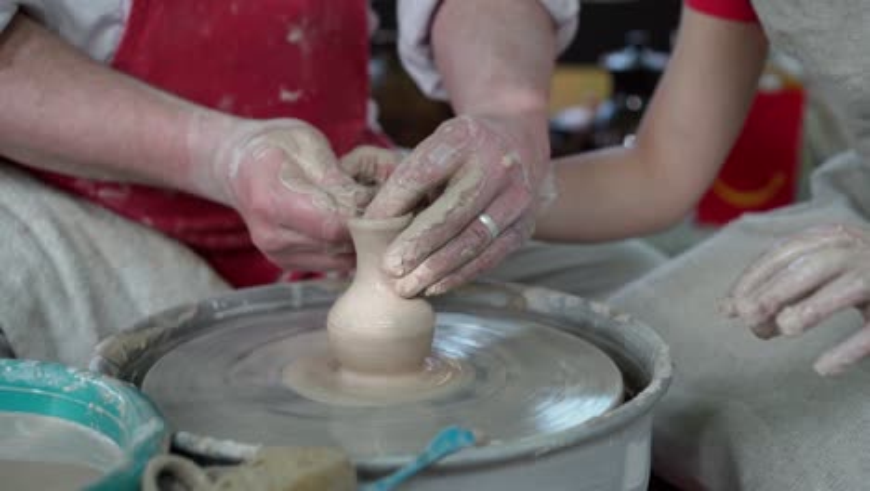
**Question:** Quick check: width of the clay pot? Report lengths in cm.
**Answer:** 8cm wide.

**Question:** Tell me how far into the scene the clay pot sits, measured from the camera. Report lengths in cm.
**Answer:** The camera is 133cm from the clay pot.

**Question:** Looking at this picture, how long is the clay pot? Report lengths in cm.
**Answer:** around 12cm

